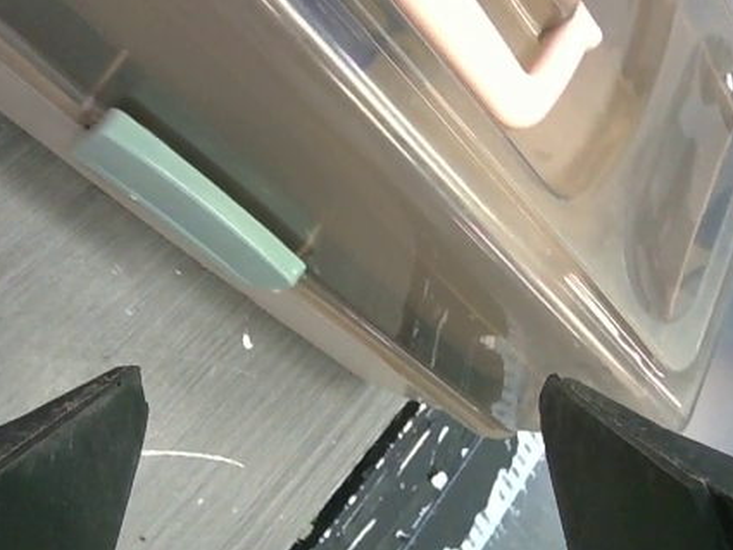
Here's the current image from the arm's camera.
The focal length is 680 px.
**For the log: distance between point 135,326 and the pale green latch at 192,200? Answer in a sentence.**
Between point 135,326 and the pale green latch at 192,200, the distance is 0.144 m.

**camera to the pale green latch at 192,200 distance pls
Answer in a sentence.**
Along the camera's viewing axis, the pale green latch at 192,200 is 0.232 m out.

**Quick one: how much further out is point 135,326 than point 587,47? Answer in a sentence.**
Behind point 587,47, at a greater camera distance, sits point 135,326, by 0.109 m.

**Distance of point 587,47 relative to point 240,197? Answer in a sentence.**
From point 240,197 to point 587,47 it is 0.133 m.

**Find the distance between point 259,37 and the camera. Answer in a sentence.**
The distance from the camera to point 259,37 comes out to 0.178 m.

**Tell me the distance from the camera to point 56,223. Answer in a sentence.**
Relative to the camera, point 56,223 sits at a depth of 0.329 m.

